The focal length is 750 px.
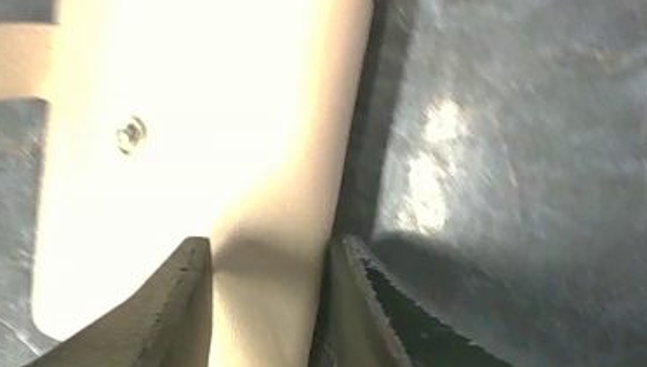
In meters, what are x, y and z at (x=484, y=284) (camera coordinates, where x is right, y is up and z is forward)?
(0.030, -0.019, 0.144)

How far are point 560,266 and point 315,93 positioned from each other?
5.5 centimetres

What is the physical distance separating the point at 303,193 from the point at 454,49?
0.133 feet

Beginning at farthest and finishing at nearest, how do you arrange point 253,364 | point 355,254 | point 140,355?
point 253,364 → point 355,254 → point 140,355

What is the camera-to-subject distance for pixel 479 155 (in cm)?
14.5

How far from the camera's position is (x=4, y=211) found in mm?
214

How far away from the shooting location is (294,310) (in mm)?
149

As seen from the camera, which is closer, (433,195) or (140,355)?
(140,355)

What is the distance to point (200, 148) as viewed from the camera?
0.154 meters

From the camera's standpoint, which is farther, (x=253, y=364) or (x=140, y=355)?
(x=253, y=364)

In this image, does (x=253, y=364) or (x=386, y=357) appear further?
(x=253, y=364)

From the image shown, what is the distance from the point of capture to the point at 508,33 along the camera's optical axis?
0.466 feet

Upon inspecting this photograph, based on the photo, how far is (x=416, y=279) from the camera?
151 millimetres

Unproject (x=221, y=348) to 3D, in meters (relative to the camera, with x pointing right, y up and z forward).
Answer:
(-0.021, -0.033, 0.152)

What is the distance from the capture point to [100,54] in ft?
0.549

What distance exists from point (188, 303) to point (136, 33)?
7.8 cm

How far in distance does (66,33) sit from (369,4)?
0.075 m

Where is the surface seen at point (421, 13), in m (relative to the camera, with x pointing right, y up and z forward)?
(0.019, 0.034, 0.151)

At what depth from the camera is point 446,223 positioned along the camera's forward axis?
0.148m

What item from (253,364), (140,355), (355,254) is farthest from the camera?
(253,364)

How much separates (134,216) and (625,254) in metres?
0.098

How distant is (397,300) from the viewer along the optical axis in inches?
4.21
